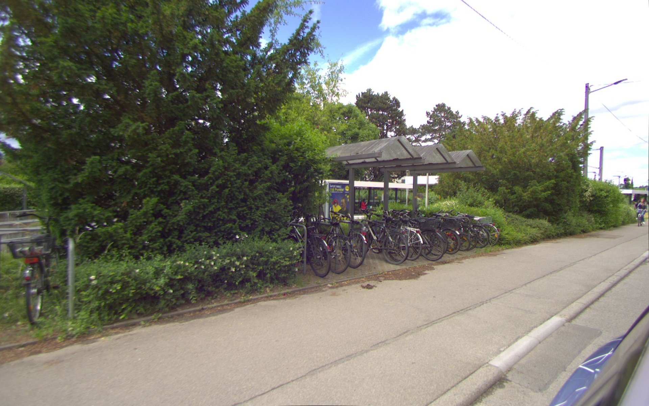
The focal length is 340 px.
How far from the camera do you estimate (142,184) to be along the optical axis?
4.52 m

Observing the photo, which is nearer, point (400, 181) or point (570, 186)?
point (570, 186)

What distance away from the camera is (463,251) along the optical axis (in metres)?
9.03

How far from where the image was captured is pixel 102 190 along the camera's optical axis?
4.33 m

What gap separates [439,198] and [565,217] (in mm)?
5021

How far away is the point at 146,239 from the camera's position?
458cm

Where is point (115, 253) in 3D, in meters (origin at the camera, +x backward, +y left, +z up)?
(-4.20, 2.56, -0.66)

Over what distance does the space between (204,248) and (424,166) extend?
658cm

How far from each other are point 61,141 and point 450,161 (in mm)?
7897

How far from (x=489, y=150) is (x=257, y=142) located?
12050mm

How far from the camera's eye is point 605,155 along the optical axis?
1199 inches

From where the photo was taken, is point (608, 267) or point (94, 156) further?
point (608, 267)

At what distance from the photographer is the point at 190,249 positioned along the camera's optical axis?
4.68 metres

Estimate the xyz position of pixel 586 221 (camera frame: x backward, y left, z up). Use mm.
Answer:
(-15743, -12483, -1002)

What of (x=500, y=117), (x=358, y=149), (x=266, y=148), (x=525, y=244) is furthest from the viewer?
(x=500, y=117)

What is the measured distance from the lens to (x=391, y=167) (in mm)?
10080

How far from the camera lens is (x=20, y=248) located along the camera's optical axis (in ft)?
11.9

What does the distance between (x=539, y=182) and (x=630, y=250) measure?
12.3 feet

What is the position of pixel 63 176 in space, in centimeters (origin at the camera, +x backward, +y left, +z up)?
(-414, 317, 27)

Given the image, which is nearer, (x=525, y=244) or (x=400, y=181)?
(x=525, y=244)

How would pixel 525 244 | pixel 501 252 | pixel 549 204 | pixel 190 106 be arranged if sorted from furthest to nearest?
1. pixel 549 204
2. pixel 525 244
3. pixel 501 252
4. pixel 190 106

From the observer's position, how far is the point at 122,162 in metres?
4.33

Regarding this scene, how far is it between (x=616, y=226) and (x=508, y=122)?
34.1ft
